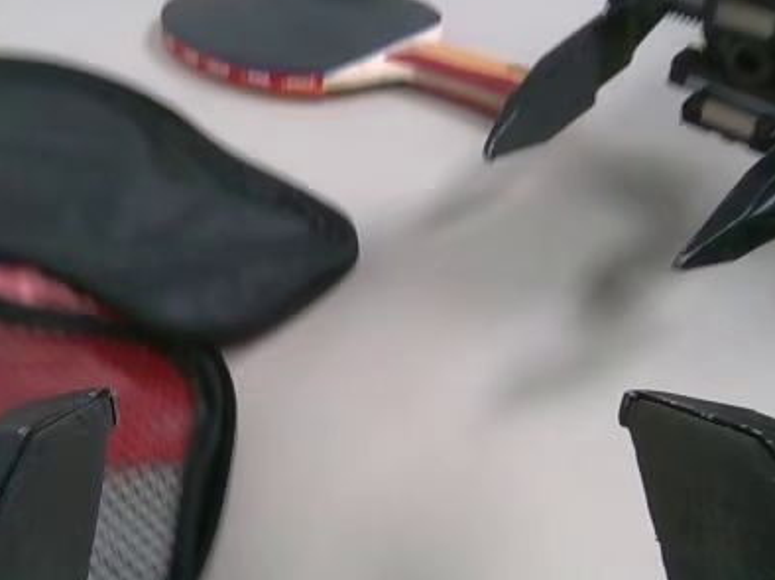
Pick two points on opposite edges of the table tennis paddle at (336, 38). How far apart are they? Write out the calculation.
Physical size: about 16.5 cm
Edges: (163, 21), (458, 50)
Apparent size = sqrt((458 - 163)^2 + (50 - 21)^2) = 296 px
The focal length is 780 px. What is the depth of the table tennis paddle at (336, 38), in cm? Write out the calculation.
Depth = focal length * physical size / apparent size = 780 * 16.5 / 296 = 43.5 cm
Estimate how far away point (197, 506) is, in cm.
20.6
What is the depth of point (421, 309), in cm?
27.1
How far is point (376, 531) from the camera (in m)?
0.204
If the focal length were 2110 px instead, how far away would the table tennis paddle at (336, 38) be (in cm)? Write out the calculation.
Depth = focal length * physical size / apparent size = 2110 * 16.5 / 296 = 117.6 cm
